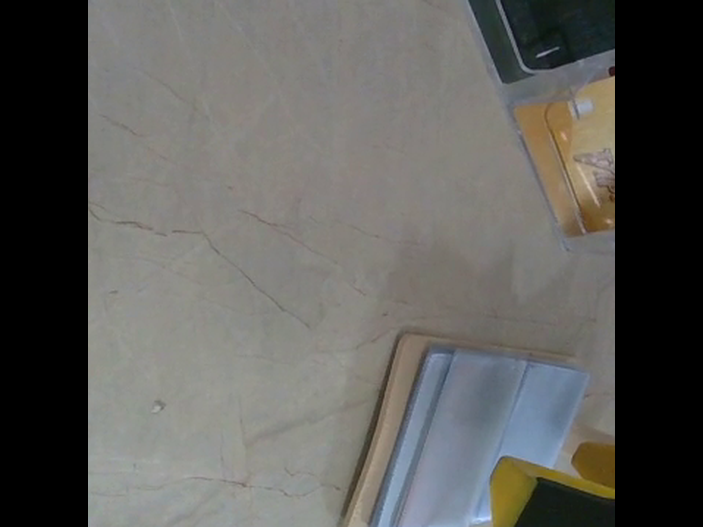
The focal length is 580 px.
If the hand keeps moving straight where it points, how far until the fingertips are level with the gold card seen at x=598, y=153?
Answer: That'd be 189 mm.
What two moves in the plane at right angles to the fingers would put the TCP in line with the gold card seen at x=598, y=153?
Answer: Go 121 mm right and 7 mm up.
